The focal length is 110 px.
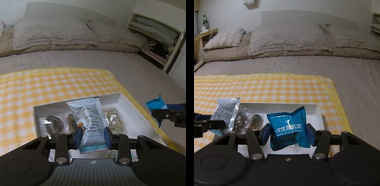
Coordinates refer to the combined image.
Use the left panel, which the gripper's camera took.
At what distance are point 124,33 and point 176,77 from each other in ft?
2.690

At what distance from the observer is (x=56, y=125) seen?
0.249 meters

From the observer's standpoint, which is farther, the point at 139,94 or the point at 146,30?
the point at 146,30

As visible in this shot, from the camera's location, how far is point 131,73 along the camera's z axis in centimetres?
72.3

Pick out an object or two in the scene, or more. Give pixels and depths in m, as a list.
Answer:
- white packet (90,121): 0.144 m

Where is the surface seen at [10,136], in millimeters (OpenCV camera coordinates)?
(-213, 106, 197)

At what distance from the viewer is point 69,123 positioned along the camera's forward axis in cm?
27.4

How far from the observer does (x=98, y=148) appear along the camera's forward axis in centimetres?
13.3

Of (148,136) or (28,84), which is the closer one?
(148,136)

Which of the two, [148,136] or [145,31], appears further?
[145,31]

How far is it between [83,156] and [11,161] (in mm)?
201

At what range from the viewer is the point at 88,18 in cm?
103.2

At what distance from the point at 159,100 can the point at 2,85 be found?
515mm

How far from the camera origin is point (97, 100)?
6.88 inches

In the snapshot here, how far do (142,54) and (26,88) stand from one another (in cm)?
143.7

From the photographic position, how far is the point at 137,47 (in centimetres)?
121.7

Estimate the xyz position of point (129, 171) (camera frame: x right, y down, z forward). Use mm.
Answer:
(21, 43, 45)

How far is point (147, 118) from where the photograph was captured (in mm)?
395
